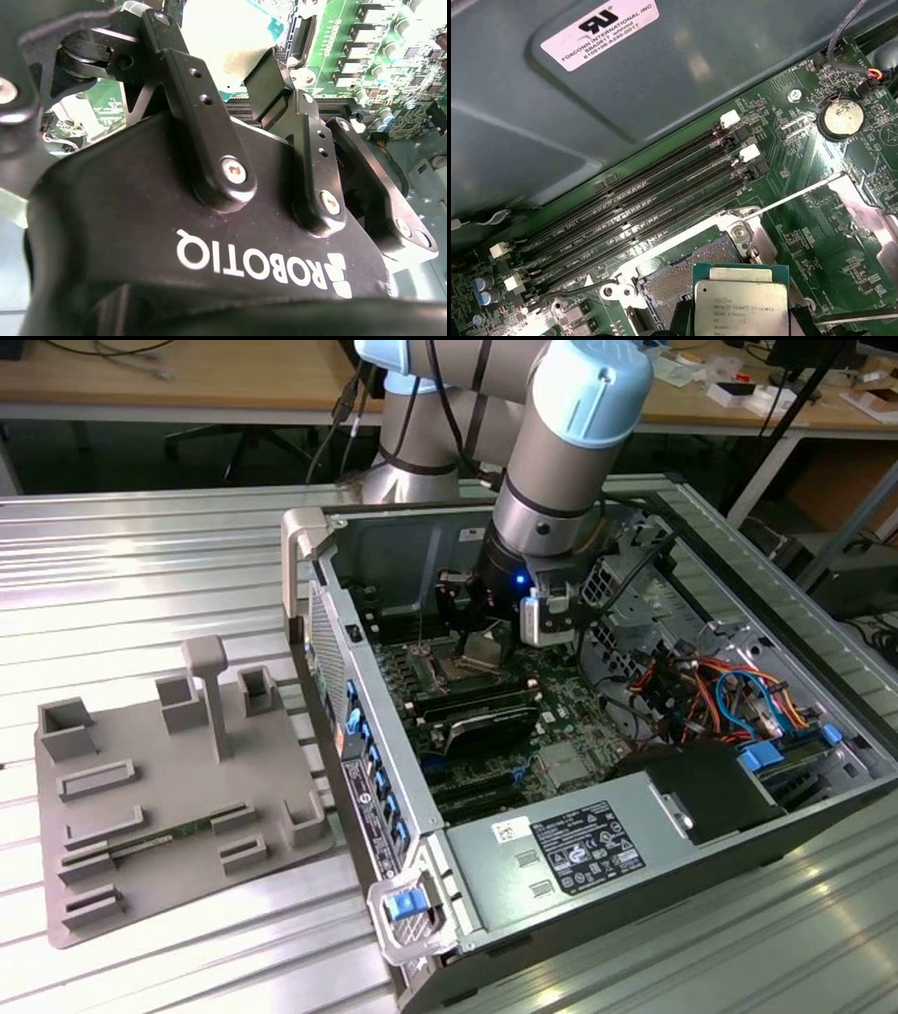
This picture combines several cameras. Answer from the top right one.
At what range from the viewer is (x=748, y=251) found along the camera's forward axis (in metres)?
0.173

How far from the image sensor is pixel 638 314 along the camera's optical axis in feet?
0.592

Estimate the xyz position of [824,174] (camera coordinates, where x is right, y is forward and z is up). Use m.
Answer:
(0.081, 0.178, -0.004)

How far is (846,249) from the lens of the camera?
17.2 centimetres

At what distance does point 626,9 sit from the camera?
0.082m

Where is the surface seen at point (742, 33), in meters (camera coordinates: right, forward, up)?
(0.026, 0.128, 0.051)

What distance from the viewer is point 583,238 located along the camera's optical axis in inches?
7.51

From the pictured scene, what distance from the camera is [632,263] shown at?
0.607 feet

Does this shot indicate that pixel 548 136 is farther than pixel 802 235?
No

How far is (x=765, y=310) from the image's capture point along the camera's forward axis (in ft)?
0.451

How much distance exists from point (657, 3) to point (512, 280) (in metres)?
0.161

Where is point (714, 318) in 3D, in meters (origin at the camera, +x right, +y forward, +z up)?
(0.017, 0.141, -0.066)

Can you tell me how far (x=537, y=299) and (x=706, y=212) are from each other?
0.107 meters

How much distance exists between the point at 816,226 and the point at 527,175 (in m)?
0.150

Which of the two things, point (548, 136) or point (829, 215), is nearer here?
point (548, 136)

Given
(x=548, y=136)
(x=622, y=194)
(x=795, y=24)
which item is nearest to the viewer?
(x=548, y=136)

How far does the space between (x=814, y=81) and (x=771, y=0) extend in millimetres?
84

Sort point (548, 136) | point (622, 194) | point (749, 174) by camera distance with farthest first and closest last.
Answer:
1. point (622, 194)
2. point (749, 174)
3. point (548, 136)

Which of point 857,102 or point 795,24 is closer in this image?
point 795,24

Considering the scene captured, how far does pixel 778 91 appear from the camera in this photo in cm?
18.7

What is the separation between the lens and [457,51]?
0.069 meters

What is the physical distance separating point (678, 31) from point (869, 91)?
0.403ft

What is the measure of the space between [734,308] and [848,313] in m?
0.070
